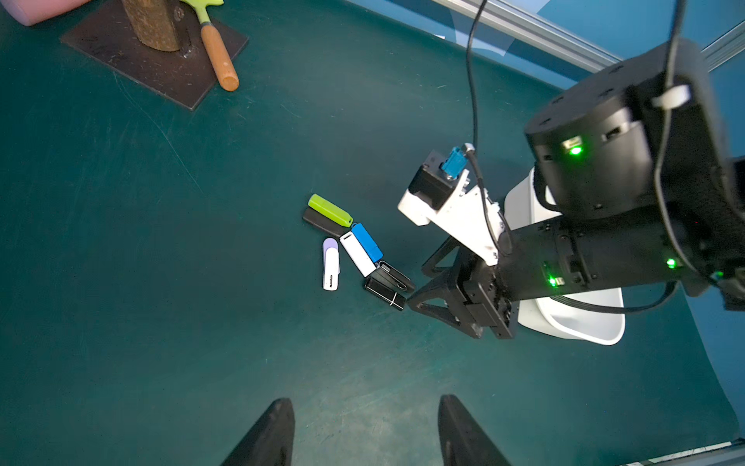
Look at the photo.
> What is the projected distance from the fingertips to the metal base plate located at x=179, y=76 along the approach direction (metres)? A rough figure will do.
~0.30 metres
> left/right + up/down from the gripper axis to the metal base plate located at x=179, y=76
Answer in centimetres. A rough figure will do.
Left by 23 centimetres and up by 11 centimetres
